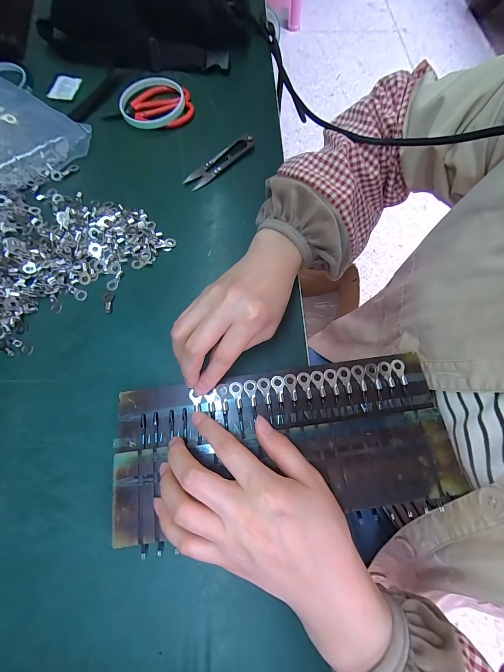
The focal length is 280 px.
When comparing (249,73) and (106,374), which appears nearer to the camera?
(106,374)

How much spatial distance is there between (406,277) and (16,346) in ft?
1.305

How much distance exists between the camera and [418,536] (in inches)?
9.60

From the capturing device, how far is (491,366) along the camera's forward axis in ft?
0.655

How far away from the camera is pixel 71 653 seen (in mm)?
194

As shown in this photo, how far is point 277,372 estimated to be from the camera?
10.05 inches

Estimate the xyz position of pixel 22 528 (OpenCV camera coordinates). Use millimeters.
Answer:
(-178, 149, 219)

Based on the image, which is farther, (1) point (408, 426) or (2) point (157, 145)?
(2) point (157, 145)

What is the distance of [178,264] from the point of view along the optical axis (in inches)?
11.83

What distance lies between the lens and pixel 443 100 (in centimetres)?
22.6

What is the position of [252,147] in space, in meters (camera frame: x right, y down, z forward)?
(0.001, -0.231, 0.346)

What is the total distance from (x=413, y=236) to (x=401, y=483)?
1220mm

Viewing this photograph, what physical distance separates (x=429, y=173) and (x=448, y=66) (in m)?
2.435

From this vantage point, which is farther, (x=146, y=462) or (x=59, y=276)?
(x=59, y=276)

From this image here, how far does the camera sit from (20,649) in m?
0.195

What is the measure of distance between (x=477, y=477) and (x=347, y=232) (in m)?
0.225

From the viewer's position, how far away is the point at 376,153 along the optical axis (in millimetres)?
268

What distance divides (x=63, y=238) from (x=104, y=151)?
0.137 meters

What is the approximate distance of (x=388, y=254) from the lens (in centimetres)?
117.2

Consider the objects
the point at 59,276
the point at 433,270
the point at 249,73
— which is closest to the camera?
the point at 433,270

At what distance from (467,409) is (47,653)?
0.349 meters

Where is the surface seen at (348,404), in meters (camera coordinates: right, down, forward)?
(0.083, 0.058, 0.243)

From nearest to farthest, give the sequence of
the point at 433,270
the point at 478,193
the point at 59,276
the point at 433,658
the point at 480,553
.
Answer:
the point at 433,658, the point at 480,553, the point at 478,193, the point at 433,270, the point at 59,276
